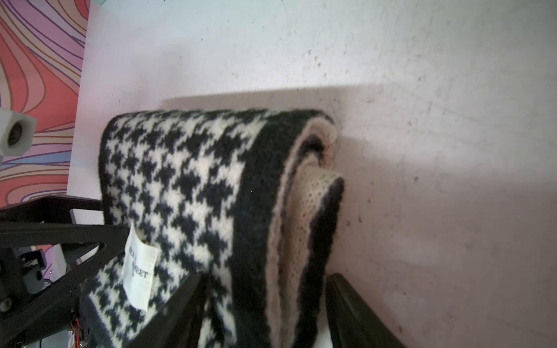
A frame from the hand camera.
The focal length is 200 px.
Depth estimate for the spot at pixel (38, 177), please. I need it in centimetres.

approx. 49.3 centimetres

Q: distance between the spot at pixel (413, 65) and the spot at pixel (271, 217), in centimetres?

approx. 8.8 centimetres

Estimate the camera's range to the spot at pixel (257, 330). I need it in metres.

approx. 0.078 metres

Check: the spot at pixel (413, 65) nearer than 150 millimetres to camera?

yes

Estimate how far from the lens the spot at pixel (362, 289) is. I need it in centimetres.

approx. 9.3 centimetres

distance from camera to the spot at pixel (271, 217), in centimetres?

approx. 7.2 centimetres

